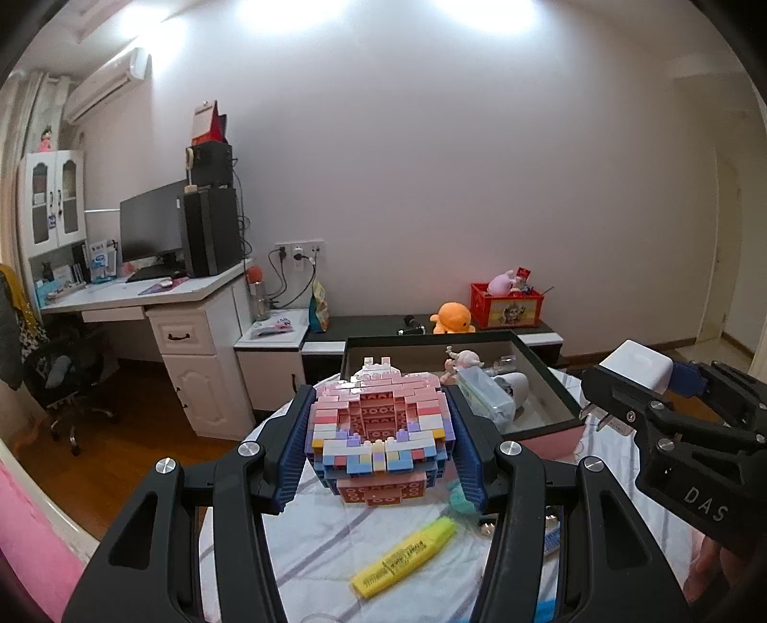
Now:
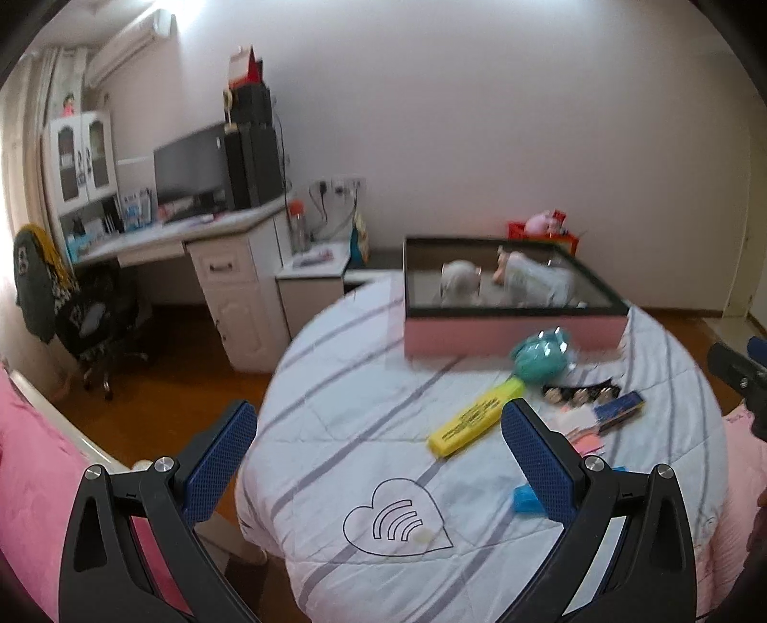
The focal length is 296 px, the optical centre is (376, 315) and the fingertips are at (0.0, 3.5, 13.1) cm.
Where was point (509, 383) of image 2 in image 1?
[438, 524]
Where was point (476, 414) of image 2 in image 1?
[400, 559]
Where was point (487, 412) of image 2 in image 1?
[411, 558]
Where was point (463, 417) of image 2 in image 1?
[386, 562]
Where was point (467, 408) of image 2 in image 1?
[392, 550]
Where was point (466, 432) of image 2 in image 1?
[388, 577]
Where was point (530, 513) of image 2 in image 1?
out of view
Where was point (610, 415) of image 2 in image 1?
[554, 543]
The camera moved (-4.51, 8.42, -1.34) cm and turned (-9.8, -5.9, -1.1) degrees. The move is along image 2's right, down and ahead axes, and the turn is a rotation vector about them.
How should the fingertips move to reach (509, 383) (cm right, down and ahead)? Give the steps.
In image 1: (438, 524)
Lens distortion: too large to triangulate
Estimated depth ≈ 24.0 cm
Right of the camera ≈ 11.9 cm
Down from the camera ≈ 6.1 cm
Offset = (right, down, depth) - fingertips = (11.9, 6.1, 24.0) - (0.0, 3.5, 13.1) = (11.9, 2.6, 10.9) cm
Would the fingertips close on that exact spot? no
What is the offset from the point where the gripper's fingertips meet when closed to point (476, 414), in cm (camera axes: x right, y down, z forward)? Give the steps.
In image 1: (400, 559)
Lens distortion: too large to triangulate
Estimated depth ≈ 21.7 cm
Right of the camera ≈ 8.0 cm
Down from the camera ≈ 7.9 cm
Offset = (right, down, depth) - fingertips = (8.0, 7.9, 21.7) - (0.0, 3.5, 13.1) = (8.0, 4.4, 8.6) cm
Would the fingertips close on that exact spot? no
